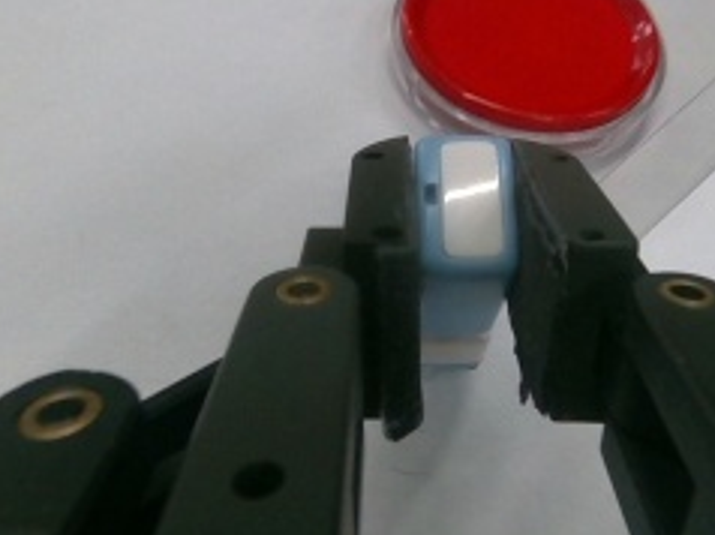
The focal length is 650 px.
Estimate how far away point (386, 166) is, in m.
0.106
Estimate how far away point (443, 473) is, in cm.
13.8
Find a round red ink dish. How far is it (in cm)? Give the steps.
Location: (527, 40)
Edges: (399, 10), (659, 84)
Apparent size = sqrt((659 - 399)^2 + (84 - 10)^2) = 270 px
True size: about 7.6 cm
Depth = focal length * true size / apparent size = 650 * 7.6 / 270 = 18.3 cm
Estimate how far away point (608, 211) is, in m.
0.091
